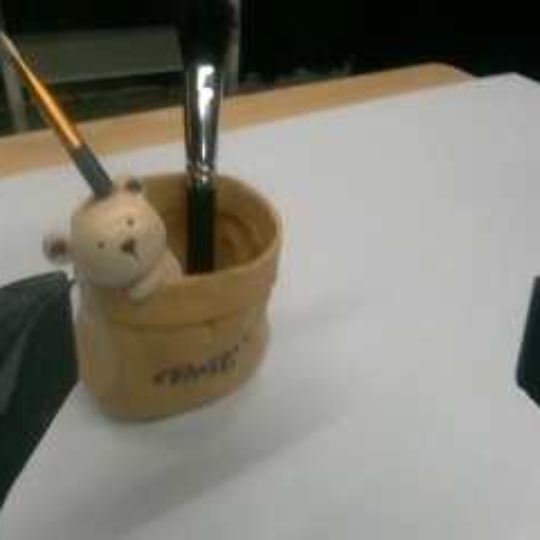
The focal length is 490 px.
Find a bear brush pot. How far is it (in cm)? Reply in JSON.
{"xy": [172, 334], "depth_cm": 16.7}
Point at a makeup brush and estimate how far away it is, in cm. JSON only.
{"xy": [43, 104], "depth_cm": 17.0}
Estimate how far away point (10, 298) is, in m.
0.080
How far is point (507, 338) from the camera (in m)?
0.252
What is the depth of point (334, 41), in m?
2.211
